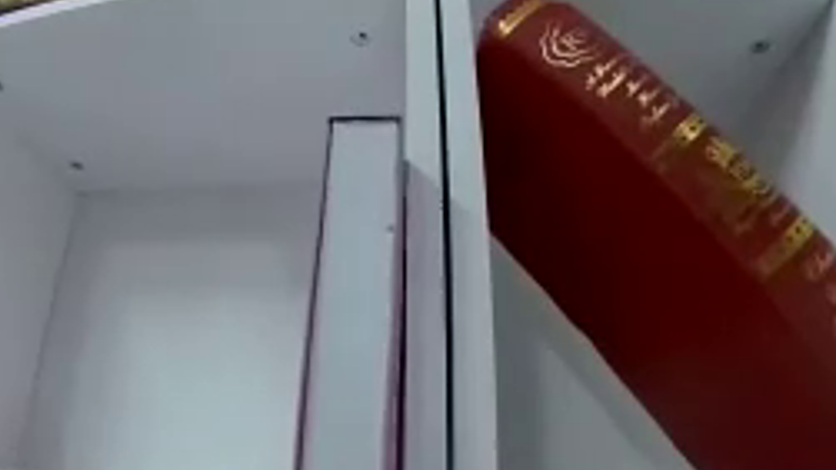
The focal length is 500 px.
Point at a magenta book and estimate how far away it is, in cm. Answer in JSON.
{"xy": [354, 335], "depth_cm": 16.0}
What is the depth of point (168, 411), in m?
0.430
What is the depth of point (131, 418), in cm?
43.0
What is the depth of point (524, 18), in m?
0.219
